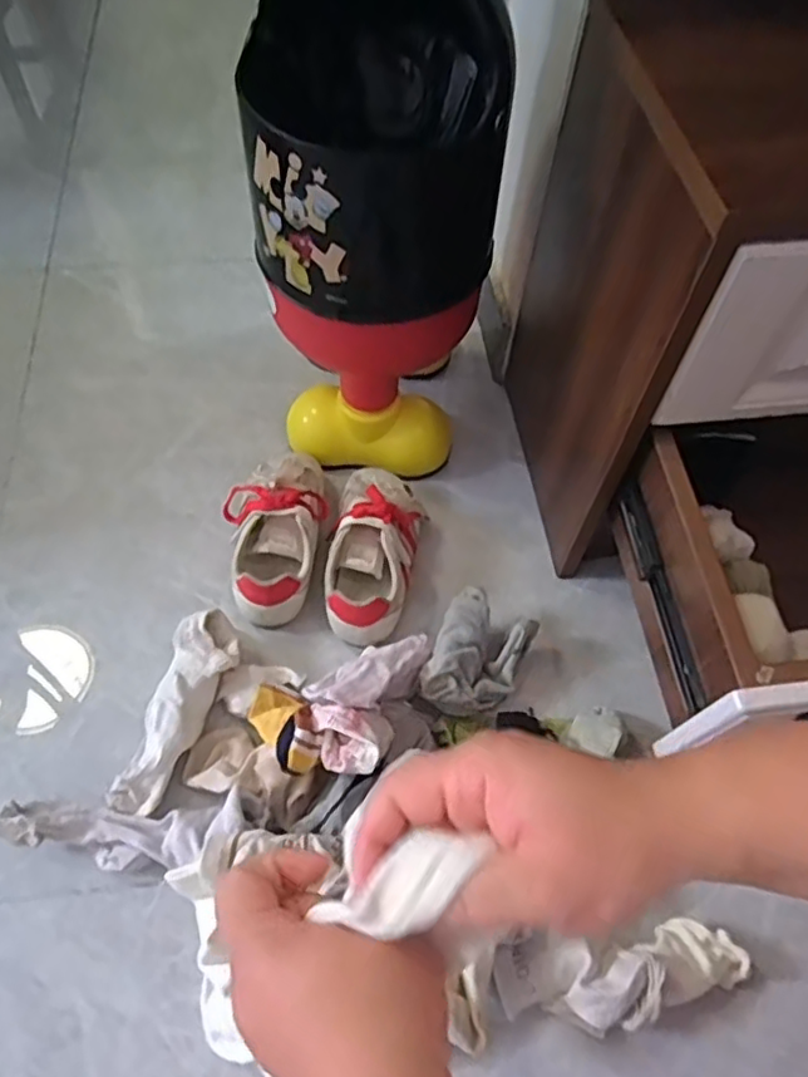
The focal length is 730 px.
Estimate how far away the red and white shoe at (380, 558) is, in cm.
76.7
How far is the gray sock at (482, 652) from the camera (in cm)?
71.0
